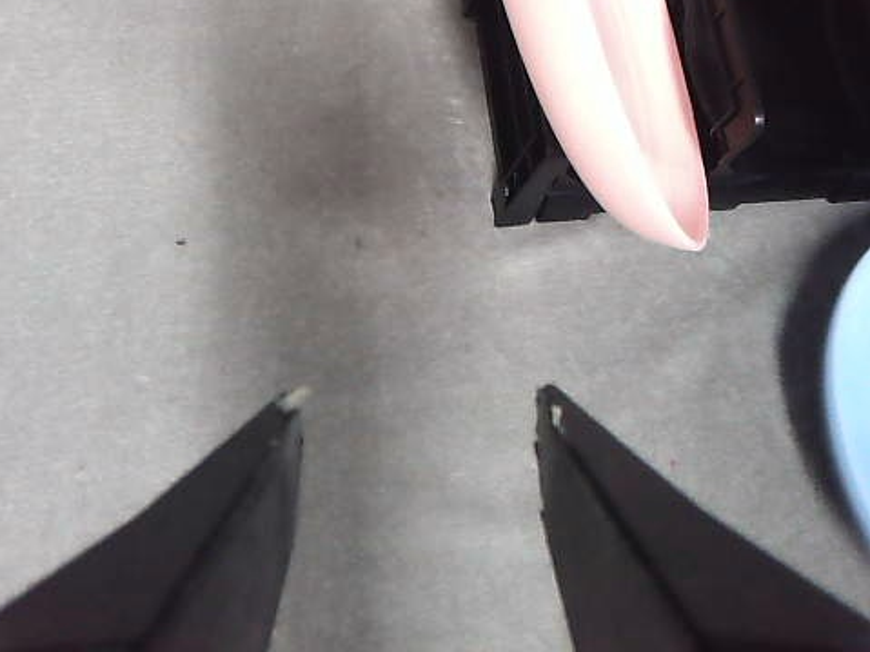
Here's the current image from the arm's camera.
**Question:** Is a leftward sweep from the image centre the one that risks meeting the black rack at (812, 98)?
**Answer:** no

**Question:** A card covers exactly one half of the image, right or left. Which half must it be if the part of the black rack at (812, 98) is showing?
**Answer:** left

